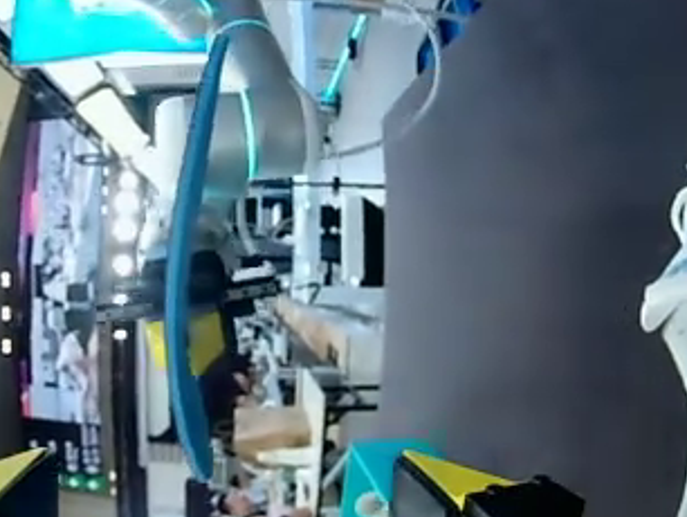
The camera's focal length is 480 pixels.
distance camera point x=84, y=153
about 5.704 metres
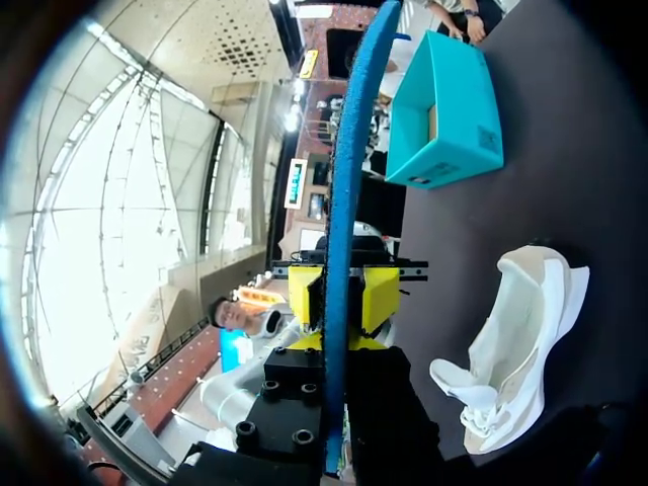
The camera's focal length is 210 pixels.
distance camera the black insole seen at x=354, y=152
about 0.060 metres
